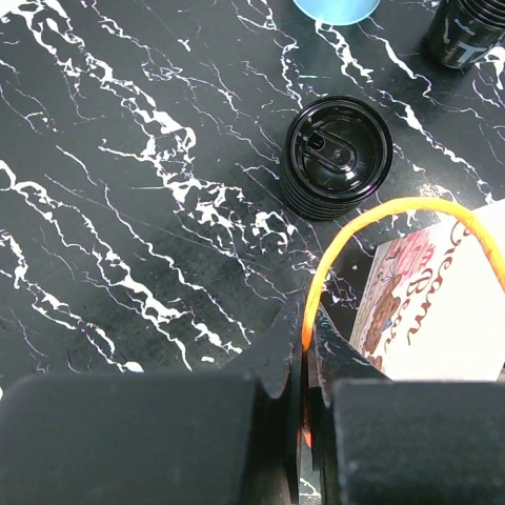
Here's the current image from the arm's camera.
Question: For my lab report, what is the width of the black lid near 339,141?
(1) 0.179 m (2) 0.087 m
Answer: (2)

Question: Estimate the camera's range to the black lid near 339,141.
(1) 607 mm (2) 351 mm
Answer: (2)

